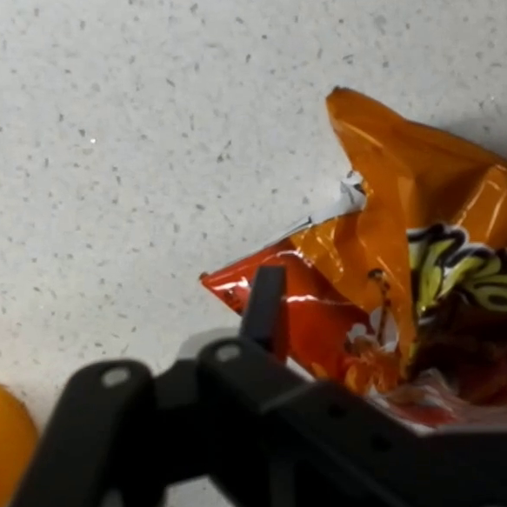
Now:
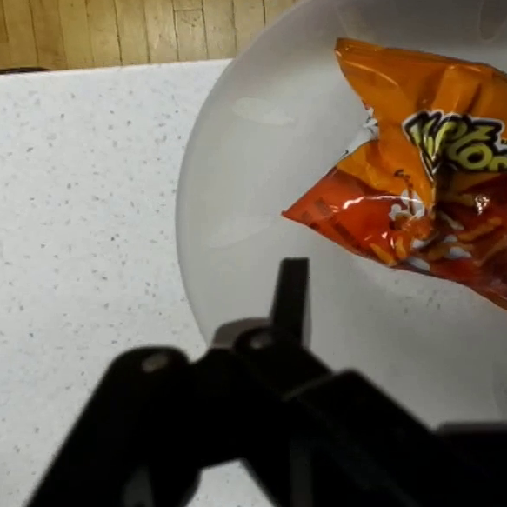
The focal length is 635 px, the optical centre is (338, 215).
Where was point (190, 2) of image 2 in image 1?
out of view
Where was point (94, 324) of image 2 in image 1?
out of view
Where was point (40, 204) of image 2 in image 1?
out of view
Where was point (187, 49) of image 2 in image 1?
out of view
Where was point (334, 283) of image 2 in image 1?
out of view
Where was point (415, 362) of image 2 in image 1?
out of view
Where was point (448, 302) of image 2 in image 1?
out of view
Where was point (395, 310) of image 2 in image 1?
out of view
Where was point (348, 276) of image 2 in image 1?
out of view
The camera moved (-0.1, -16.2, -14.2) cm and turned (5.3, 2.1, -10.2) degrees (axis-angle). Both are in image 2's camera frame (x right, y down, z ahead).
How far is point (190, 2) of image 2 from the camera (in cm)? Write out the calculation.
Match in image 1: out of view, so can't triangulate
Depth by eye ≈ 118.9 cm
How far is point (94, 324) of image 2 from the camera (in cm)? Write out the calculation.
Match in image 1: out of view, so can't triangulate
Depth by eye ≈ 36.2 cm
